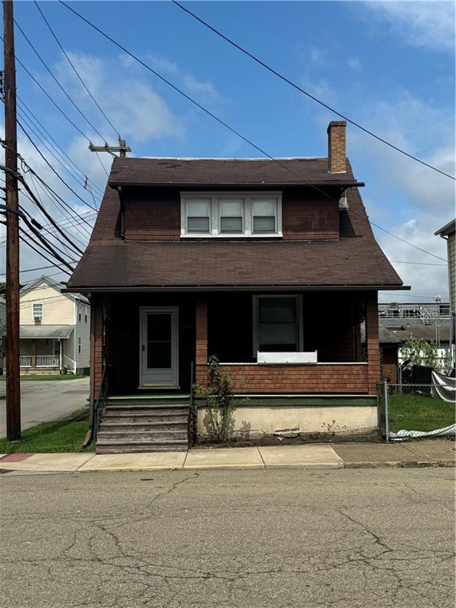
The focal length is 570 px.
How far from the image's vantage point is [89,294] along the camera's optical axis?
46.0 ft

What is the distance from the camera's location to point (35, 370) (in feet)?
152

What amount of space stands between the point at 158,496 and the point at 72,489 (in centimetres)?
145

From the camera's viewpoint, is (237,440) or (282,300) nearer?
(237,440)

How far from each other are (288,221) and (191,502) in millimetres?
9401

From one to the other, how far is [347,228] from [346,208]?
899mm

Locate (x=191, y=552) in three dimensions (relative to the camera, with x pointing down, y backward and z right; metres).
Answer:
(2.30, -5.27, -0.34)

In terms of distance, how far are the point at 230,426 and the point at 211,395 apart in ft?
2.59

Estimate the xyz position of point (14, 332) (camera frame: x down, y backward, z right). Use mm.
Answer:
(626, -12312, -4621)

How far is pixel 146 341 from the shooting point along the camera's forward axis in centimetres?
1473

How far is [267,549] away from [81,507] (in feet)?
9.45

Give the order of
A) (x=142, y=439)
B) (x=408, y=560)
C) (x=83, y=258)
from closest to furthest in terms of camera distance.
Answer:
1. (x=408, y=560)
2. (x=142, y=439)
3. (x=83, y=258)

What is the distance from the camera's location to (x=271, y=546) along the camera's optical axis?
17.6 feet

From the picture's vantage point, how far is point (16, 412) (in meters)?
12.3

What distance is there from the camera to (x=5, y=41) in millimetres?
12539

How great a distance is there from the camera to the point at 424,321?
2061 inches

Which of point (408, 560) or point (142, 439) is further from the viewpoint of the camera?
point (142, 439)

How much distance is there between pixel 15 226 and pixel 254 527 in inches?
356

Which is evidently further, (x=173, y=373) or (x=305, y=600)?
(x=173, y=373)

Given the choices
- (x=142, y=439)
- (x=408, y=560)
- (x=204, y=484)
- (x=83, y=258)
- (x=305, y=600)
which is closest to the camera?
(x=305, y=600)

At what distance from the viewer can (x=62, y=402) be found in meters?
23.2

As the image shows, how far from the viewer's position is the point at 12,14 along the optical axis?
12.6m

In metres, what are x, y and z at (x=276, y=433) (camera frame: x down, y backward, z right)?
(2.80, -12.29, 1.05)
